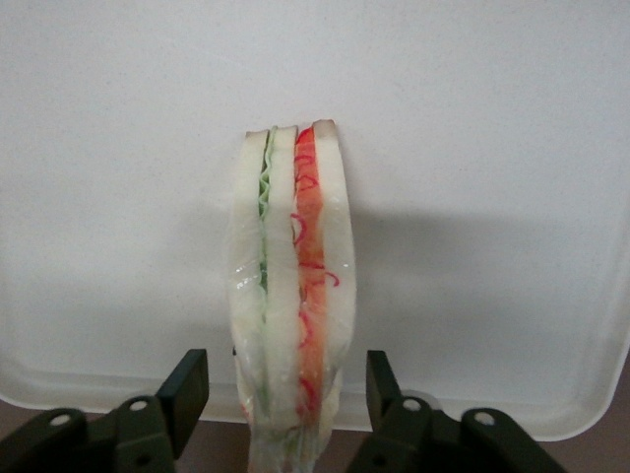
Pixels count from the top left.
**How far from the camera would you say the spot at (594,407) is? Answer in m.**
Roughly 0.233 metres from the viewpoint.

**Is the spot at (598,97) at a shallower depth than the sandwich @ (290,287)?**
no

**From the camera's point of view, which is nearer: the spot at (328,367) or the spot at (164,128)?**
The spot at (328,367) is the nearer one.

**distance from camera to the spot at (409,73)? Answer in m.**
Somewhere near 0.188 metres.

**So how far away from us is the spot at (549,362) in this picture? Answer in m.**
It's 0.231 metres away.

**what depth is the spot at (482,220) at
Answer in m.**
It's 0.207 metres away.

